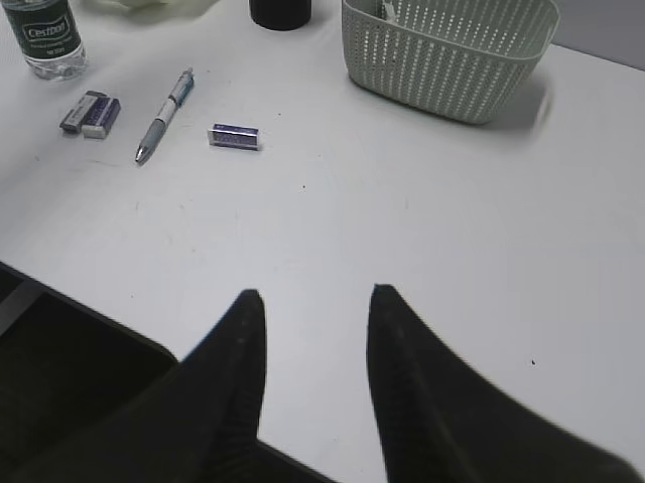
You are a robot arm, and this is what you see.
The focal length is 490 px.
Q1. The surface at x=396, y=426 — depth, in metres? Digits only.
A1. 0.092

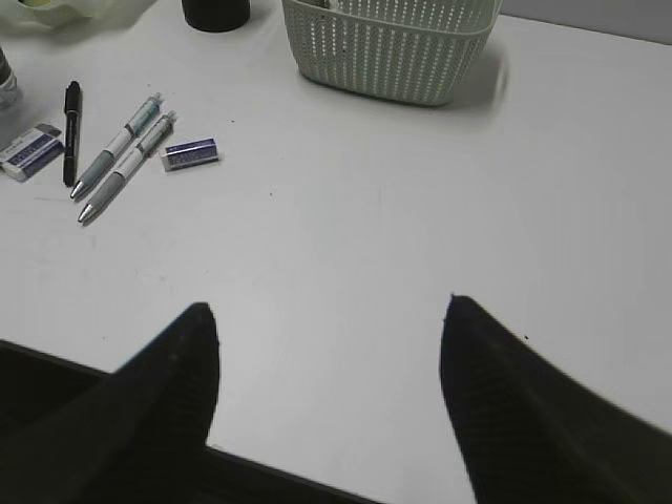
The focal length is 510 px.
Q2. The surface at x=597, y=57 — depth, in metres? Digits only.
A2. 0.579

